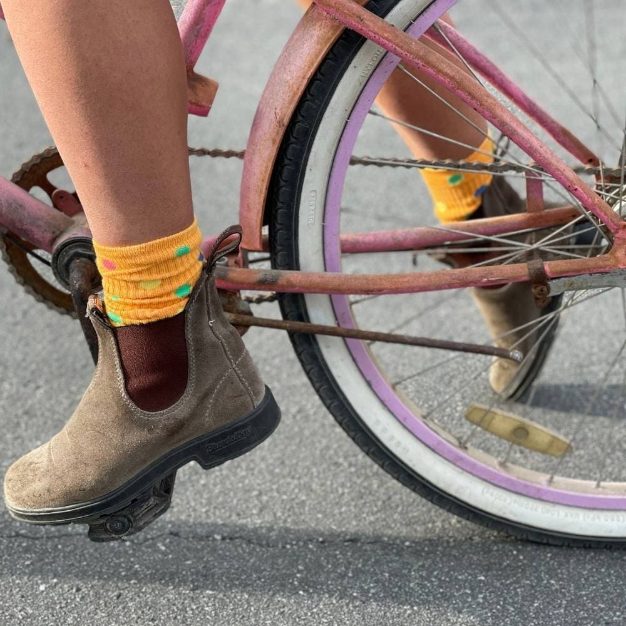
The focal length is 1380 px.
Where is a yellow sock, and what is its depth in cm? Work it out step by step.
Pixel: (149, 277)
Edge pixels: (104, 303), (201, 241)
Size in the image = sqrt((201 - 104)**2 + (303 - 241)**2) = 115 px
Real size ~ 9.7 cm
Distance from the camera = focal length * real size / size in the image = 1380 * 9.7 / 115 = 116.4 cm
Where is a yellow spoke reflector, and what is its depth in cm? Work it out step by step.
Pixel: (518, 431)
Edge pixels: (466, 410), (570, 449)
Size in the image = sqrt((570 - 466)**2 + (449 - 410)**2) = 111 px
Real size ~ 11.5 cm
Distance from the camera = focal length * real size / size in the image = 1380 * 11.5 / 111 = 143.0 cm
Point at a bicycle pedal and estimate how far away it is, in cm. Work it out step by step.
Pixel: (134, 513)
Edge pixels: (91, 540), (173, 487)
Size in the image = sqrt((173 - 91)**2 + (540 - 487)**2) = 98 px
Real size ~ 8.9 cm
Distance from the camera = focal length * real size / size in the image = 1380 * 8.9 / 98 = 125.3 cm
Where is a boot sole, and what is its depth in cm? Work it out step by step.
Pixel: (168, 464)
Edge pixels: (16, 518), (279, 415)
Size in the image = sqrt((279 - 16)**2 + (518 - 415)**2) = 282 px
Real size ~ 25.6 cm
Distance from the camera = focal length * real size / size in the image = 1380 * 25.6 / 282 = 125.3 cm
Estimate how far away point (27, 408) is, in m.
1.675
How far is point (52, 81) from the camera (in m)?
1.107
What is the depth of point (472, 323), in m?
1.837
